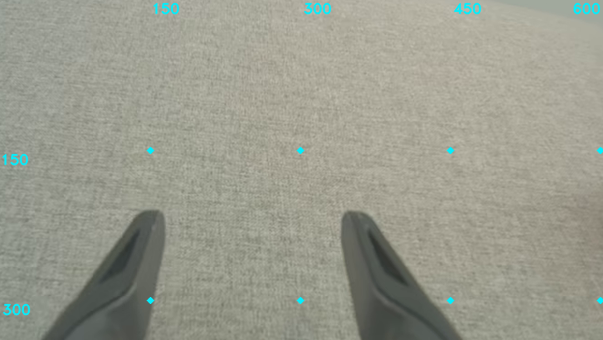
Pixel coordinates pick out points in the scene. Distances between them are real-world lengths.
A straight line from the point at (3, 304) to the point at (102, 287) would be 70 mm long.
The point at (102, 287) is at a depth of 74 mm.
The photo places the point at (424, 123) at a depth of 224 mm.
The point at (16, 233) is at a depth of 133 mm.
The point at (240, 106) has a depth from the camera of 203 mm.
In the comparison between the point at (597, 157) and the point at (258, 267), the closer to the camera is the point at (258, 267).
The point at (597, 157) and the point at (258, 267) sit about 187 mm from each other.
